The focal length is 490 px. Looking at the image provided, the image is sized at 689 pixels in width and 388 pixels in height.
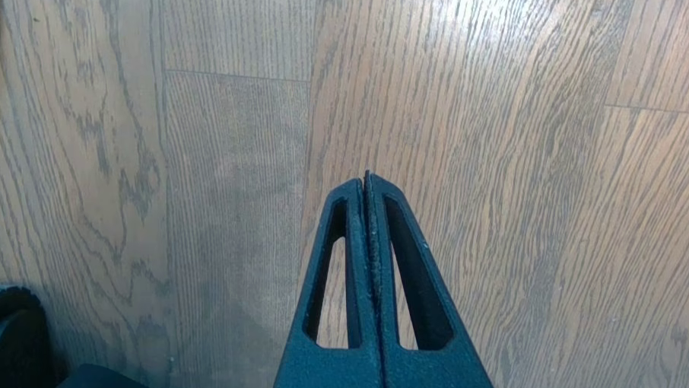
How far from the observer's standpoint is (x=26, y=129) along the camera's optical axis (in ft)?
1.40

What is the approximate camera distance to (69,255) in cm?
46.8

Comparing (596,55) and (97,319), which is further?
(97,319)

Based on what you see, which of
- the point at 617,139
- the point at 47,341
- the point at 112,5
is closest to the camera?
the point at 112,5

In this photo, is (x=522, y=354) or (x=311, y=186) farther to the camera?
(x=522, y=354)

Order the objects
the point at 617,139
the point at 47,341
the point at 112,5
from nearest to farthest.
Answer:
the point at 112,5 → the point at 617,139 → the point at 47,341

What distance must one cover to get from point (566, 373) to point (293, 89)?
41.1 cm

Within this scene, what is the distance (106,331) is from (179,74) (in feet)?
0.93

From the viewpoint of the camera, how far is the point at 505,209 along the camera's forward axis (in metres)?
0.46

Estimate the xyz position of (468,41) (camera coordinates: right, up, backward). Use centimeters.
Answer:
(10.1, 12.6, -41.1)

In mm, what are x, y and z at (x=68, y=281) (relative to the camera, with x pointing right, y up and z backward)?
(-282, -88, -478)

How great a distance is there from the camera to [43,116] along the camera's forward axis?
423 mm

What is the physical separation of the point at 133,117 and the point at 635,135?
1.452 feet

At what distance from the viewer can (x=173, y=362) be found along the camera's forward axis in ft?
1.68

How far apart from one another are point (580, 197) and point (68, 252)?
49.3 centimetres

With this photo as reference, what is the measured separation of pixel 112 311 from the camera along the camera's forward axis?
19.31 inches

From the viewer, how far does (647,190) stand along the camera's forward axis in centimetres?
45.5

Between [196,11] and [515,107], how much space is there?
28.0cm

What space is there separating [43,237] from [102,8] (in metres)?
0.23

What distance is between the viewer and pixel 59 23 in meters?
0.40

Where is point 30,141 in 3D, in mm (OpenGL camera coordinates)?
(-287, 48, -430)

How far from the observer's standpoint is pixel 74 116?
42.4 cm

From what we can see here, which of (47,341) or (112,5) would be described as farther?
(47,341)
